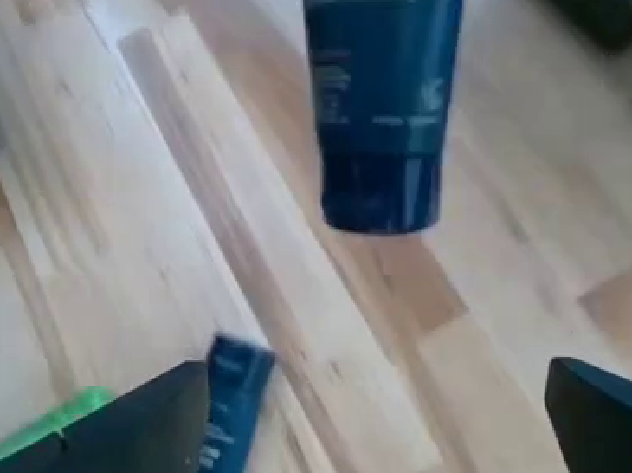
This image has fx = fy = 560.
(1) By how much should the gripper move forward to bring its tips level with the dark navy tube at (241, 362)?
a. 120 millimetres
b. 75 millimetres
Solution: a. 120 millimetres
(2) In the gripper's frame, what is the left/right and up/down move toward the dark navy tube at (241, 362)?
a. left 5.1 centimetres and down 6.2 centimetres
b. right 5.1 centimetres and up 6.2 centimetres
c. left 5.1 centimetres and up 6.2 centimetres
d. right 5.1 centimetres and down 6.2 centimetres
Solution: a. left 5.1 centimetres and down 6.2 centimetres
